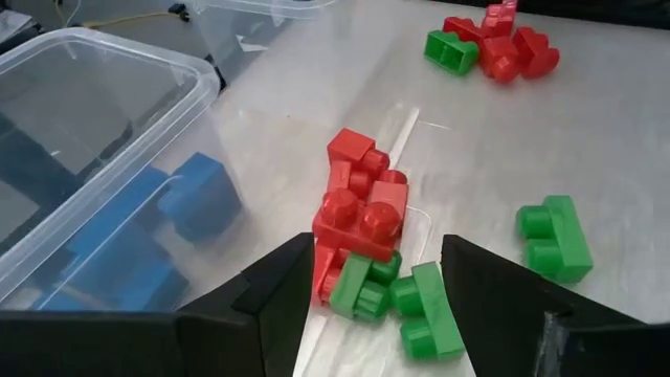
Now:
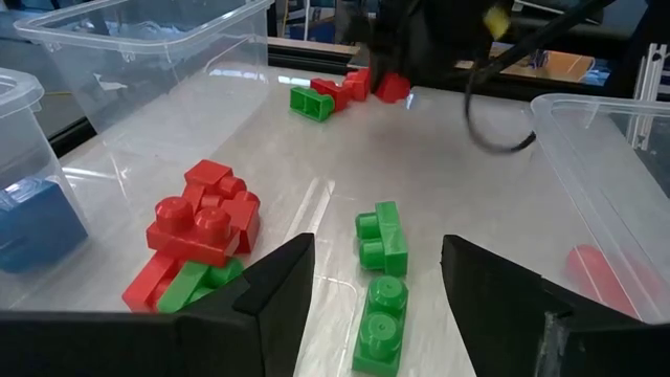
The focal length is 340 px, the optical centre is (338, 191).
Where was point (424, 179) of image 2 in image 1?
[593, 157]
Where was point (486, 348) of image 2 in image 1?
on the gripper
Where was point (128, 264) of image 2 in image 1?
[283, 240]
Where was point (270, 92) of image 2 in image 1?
[398, 30]
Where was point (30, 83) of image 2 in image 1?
[211, 74]
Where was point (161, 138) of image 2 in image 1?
[296, 99]
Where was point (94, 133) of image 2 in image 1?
[224, 86]
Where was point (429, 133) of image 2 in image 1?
[597, 91]
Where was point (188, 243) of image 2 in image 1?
[353, 237]
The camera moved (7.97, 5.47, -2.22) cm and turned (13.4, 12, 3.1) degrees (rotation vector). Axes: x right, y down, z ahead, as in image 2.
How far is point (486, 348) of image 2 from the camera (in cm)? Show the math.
Same point in image 1: it moves with the camera, so can't triangulate
Depth by eye ≈ 7.8 cm
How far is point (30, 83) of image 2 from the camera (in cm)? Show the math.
Same point in image 1: (211, 74)
Lens distortion: small
Without the rotation = (211, 74) rotated by (-13.4, -12, -3.1) degrees = (126, 159)
Parallax in x = 126 − 30 = 96 px
Pixels from centre = 126 − 338 = -212 px
Depth = (focal length × move right − pixels from centre × move ahead) ÷ parallax = (340 × 7.97 − (-212) × (-2.22)) ÷ 96 = (2709.8 − 470.64) ÷ 96 = 2239.16 ÷ 96 = 23.3 cm
